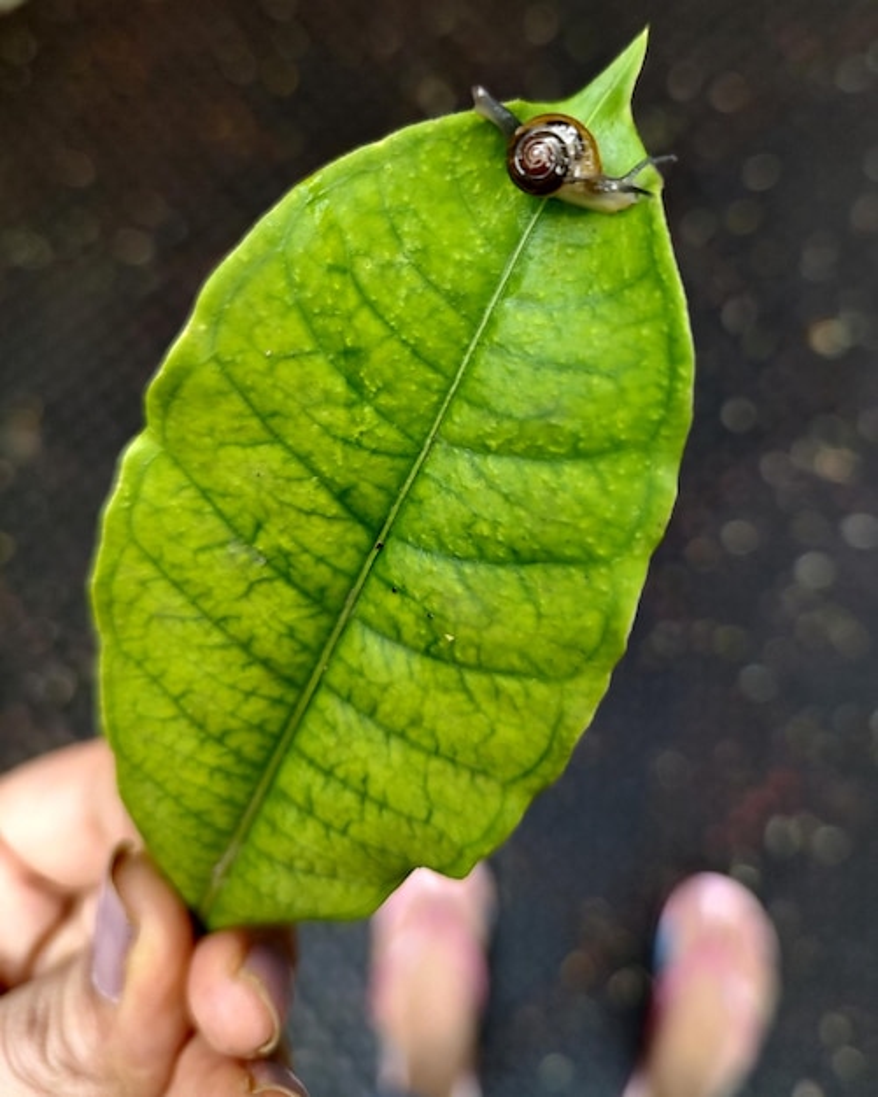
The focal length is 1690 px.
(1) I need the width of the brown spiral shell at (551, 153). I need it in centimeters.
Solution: I'd say 1.0 centimeters.
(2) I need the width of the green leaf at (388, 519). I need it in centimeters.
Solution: I'd say 6.4 centimeters.
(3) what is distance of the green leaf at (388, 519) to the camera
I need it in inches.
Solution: Estimated at 8.4 inches.
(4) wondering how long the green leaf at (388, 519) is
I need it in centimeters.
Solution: About 12.1 centimeters.
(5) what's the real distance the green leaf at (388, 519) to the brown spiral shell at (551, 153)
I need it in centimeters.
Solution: It comes to 5.1 centimeters.
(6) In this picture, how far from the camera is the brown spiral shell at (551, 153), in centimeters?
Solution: 18.7 centimeters.
